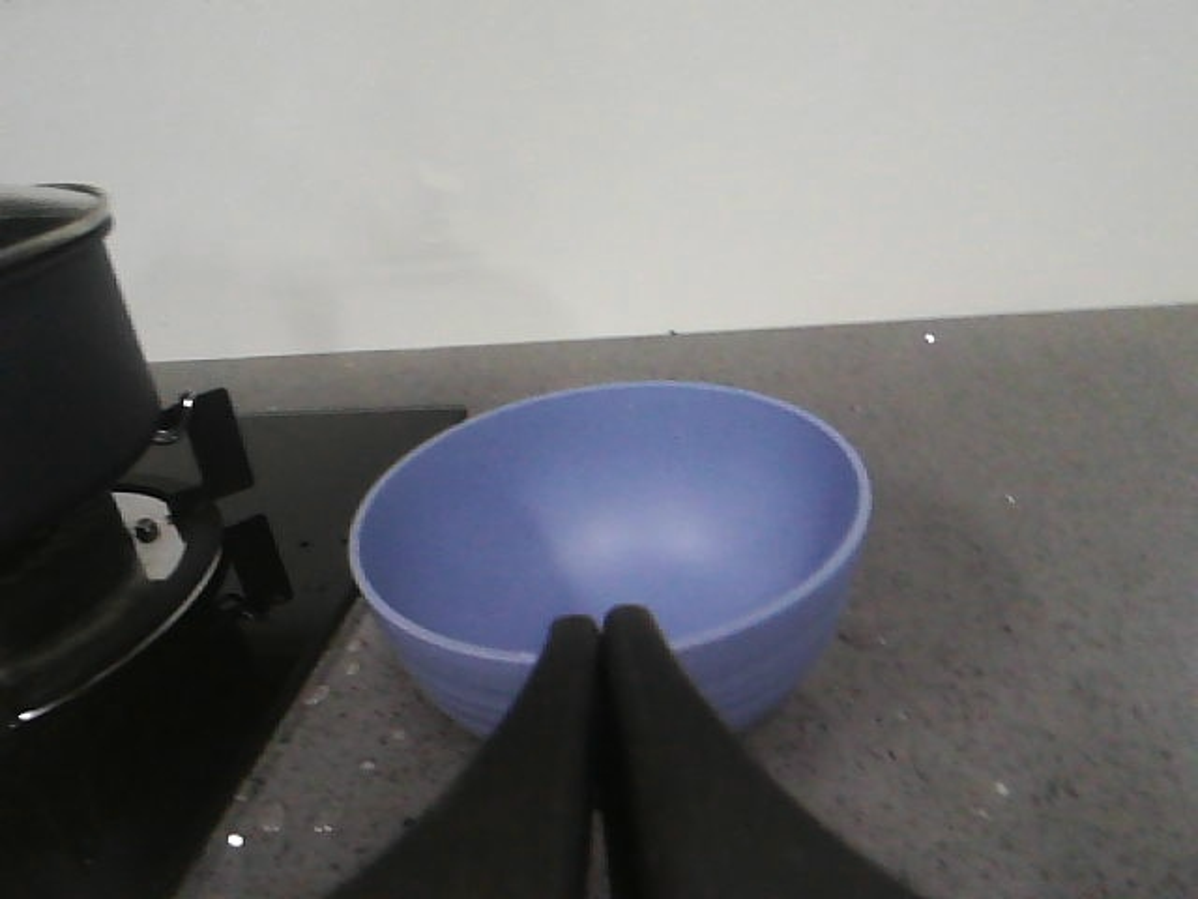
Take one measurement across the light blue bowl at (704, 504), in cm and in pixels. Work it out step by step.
Real size ≈ 13.3 cm
Opposite edges: (350, 562), (858, 551)
Size in pixels = sqrt((858 - 350)^2 + (562 - 551)^2) = 508 px
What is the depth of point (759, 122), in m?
0.518
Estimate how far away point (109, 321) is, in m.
0.325
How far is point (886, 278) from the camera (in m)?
0.553
